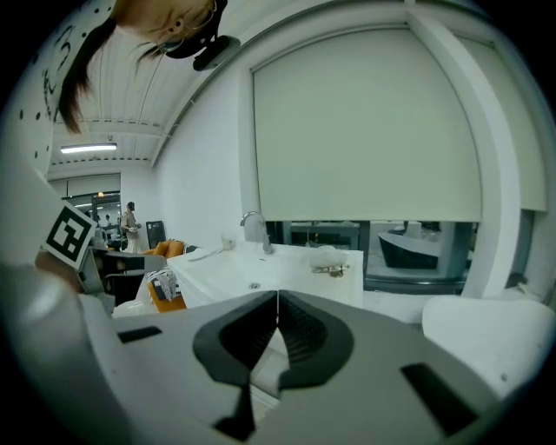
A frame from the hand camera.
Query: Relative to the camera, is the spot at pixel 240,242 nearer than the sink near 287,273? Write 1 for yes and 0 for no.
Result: 0
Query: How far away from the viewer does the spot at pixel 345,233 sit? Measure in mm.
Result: The range from the camera to the spot at pixel 345,233 is 1249 mm.
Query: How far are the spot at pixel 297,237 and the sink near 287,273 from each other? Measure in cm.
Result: The distance of the spot at pixel 297,237 from the sink near 287,273 is about 98.6 cm.
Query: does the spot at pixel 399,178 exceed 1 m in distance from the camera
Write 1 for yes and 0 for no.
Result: 0
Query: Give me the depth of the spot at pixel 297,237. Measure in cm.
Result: The range from the camera to the spot at pixel 297,237 is 154.5 cm.
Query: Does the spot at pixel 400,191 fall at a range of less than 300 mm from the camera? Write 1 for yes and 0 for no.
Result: 0
